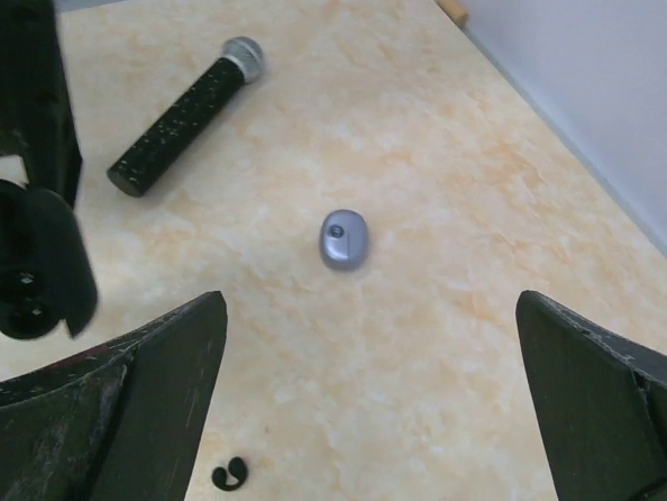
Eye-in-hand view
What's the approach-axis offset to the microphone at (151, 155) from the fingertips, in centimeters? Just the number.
28.8
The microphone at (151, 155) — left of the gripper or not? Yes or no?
yes
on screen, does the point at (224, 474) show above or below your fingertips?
below
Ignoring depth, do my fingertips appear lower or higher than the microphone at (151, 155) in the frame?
lower
